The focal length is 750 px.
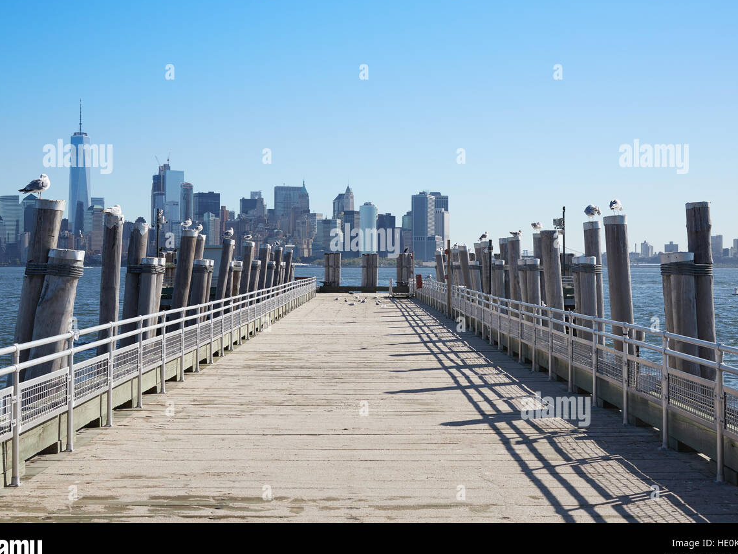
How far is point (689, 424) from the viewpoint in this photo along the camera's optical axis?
7.56 metres

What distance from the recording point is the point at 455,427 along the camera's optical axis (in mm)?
9138

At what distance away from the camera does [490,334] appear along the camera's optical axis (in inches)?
734

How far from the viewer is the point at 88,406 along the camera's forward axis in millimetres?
8689

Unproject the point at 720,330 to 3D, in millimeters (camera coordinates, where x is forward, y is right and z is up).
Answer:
(50978, 23846, -3623)

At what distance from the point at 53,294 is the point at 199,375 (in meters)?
5.03

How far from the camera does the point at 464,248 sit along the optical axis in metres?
31.7

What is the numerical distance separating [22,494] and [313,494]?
2432mm

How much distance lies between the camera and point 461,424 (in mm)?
9287

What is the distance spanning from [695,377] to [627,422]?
6.56ft

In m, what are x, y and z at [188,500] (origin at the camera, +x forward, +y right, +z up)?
(6.17, -1.49, -1.84)

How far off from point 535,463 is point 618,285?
601cm

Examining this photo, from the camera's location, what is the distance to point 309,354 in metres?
17.0

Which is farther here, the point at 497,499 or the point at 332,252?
the point at 332,252

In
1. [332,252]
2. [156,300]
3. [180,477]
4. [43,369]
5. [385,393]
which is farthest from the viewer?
[332,252]

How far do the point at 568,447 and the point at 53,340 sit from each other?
18.0ft

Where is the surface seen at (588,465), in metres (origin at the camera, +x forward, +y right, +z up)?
(7.32, 2.14, -1.84)

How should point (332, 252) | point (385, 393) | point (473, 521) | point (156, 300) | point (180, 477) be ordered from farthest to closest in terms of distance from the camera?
point (332, 252), point (156, 300), point (385, 393), point (180, 477), point (473, 521)

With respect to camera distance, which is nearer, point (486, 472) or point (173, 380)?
point (486, 472)

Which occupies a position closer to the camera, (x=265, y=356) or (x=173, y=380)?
(x=173, y=380)

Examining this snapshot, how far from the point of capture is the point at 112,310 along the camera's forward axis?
13994mm

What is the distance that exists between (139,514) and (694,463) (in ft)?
17.0

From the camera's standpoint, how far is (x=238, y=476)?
6.91 m
